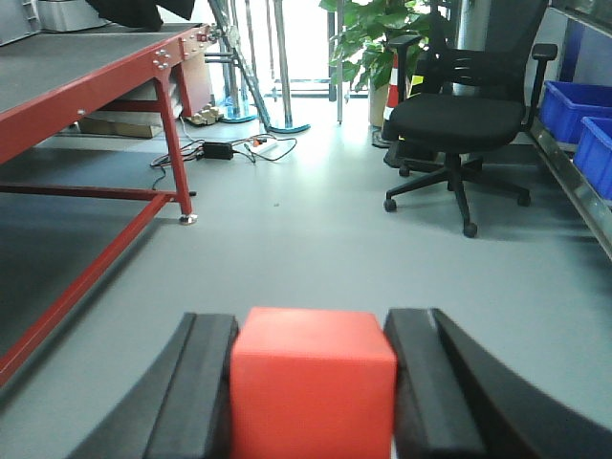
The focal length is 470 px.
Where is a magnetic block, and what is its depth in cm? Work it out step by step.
Position in the image: (313, 373)
Edge pixels: (230, 383), (394, 383)
Apparent span = 394 - 230 = 164 px
Physical span ≈ 3.0 cm
Depth = focal length × physical span / apparent span = 470 × 3.0 / 164 = 8.6 cm
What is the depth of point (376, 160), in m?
2.558
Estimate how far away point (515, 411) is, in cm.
6.9
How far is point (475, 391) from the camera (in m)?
0.078
